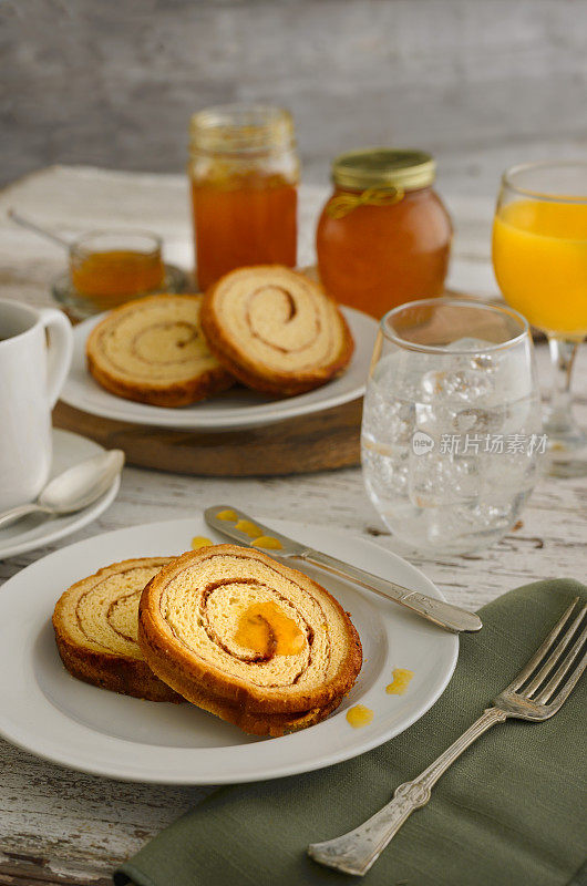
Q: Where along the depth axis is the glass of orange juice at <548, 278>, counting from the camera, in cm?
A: 93.5 cm
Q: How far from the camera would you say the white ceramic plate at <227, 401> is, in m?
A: 0.968 m
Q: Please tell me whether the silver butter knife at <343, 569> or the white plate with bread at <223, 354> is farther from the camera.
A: the white plate with bread
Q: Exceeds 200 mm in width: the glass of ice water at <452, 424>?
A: no
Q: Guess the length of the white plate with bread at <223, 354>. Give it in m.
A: 0.204 m
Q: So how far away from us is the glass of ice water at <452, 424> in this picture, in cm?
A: 77.8 cm
